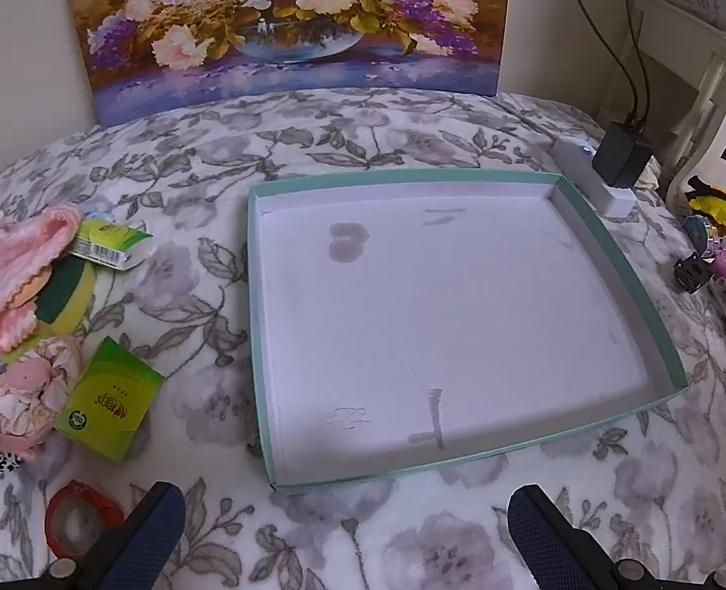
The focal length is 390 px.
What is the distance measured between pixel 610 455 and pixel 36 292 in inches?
16.46

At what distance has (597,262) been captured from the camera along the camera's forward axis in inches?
11.88

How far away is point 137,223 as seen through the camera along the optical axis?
0.318 metres

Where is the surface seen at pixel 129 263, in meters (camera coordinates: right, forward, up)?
(-0.178, 0.262, 0.032)

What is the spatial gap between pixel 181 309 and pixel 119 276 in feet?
0.258

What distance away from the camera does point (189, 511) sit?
174 millimetres

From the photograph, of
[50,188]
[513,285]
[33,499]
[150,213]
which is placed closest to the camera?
[33,499]

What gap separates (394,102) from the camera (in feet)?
1.532

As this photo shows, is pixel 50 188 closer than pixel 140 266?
No

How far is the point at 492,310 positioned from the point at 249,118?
14.57 inches

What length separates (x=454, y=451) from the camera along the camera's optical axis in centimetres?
20.3

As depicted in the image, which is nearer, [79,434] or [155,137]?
[79,434]

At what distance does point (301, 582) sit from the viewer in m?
0.155

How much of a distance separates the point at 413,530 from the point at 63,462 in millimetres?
228

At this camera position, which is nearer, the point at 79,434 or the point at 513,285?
the point at 79,434

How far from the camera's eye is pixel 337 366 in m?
0.233

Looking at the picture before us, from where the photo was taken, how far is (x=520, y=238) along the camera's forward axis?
12.34 inches

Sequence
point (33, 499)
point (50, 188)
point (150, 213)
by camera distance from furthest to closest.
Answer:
point (50, 188)
point (150, 213)
point (33, 499)

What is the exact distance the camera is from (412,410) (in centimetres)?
21.7

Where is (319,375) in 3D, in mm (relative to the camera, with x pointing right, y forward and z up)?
(-26, 228, -48)

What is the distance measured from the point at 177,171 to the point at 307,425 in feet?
1.018

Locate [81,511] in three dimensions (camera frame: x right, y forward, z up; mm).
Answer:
(-175, 164, -124)

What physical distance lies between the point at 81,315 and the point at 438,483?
0.284 meters
